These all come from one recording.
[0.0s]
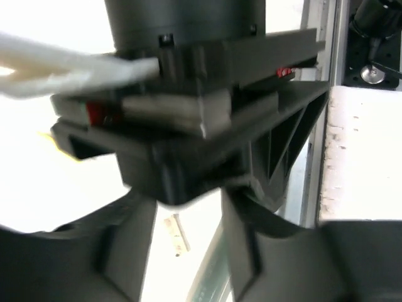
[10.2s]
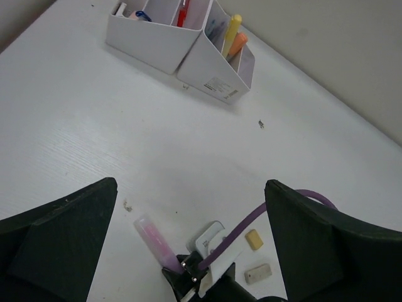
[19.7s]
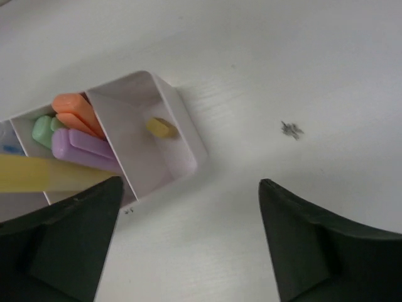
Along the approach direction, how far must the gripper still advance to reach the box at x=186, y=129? 6.9 centimeters
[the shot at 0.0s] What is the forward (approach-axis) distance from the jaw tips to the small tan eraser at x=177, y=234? 4.3 centimeters
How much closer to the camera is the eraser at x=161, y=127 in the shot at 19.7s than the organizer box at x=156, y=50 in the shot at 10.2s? 20.7 centimeters
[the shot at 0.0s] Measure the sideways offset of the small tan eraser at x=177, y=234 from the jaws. left: 2.3 centimeters
